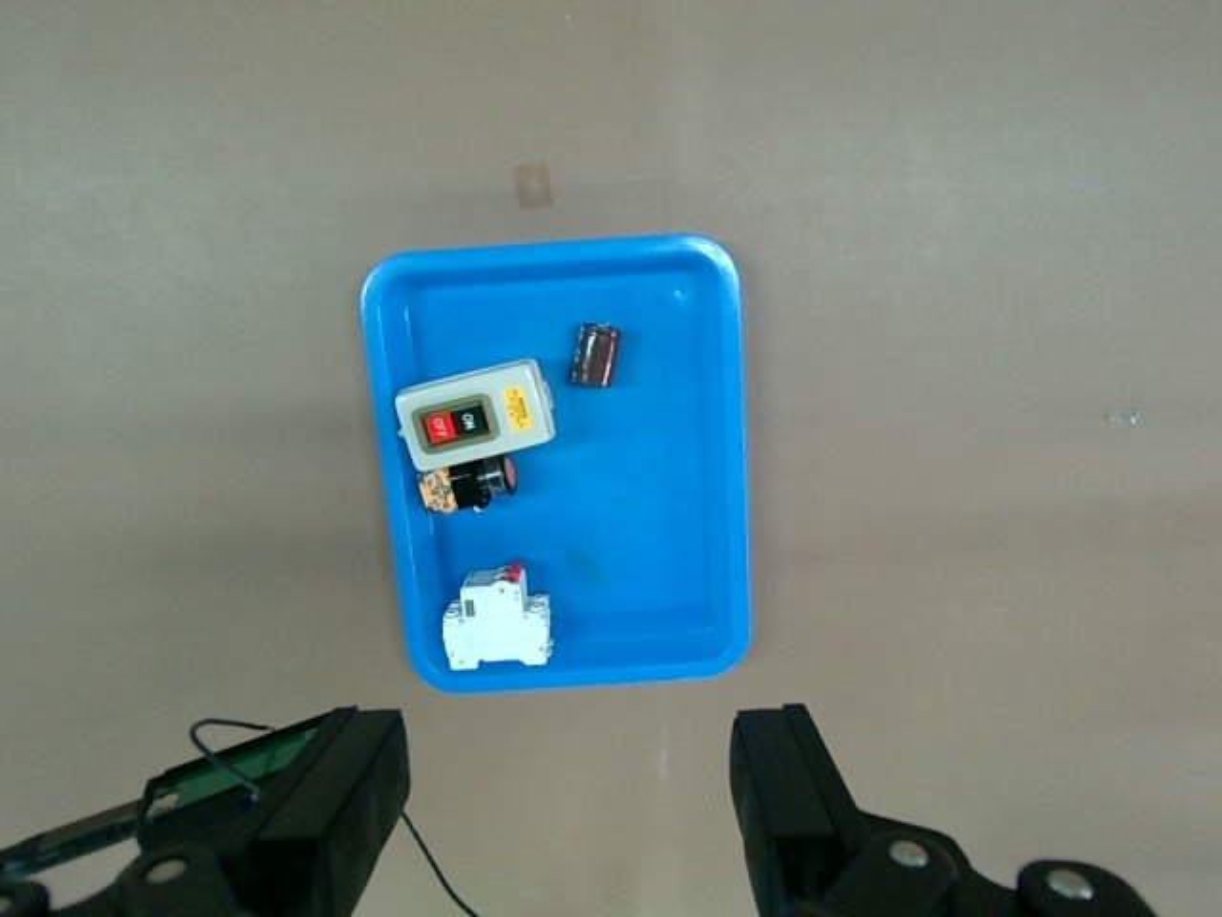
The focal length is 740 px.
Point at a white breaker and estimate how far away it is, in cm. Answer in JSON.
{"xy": [493, 621], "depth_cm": 55.3}
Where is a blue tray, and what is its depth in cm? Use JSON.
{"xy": [625, 514], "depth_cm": 57.4}
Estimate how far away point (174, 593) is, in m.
0.586
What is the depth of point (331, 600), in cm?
58.9
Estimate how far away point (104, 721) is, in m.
0.609
